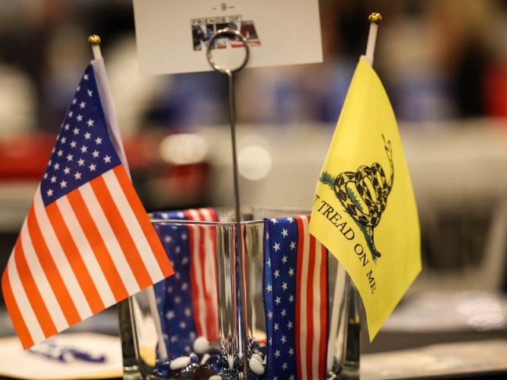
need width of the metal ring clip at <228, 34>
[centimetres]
Looks like 2.2 centimetres.
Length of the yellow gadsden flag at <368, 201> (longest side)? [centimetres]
Best guess, 14.0 centimetres.
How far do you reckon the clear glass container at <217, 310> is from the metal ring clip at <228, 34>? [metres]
Just about 0.139 metres.
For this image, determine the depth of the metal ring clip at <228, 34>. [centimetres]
The metal ring clip at <228, 34> sits about 59.1 centimetres away.
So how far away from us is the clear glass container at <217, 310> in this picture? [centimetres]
Its depth is about 57.5 centimetres.
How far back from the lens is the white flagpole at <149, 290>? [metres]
Maybe 0.606 metres.
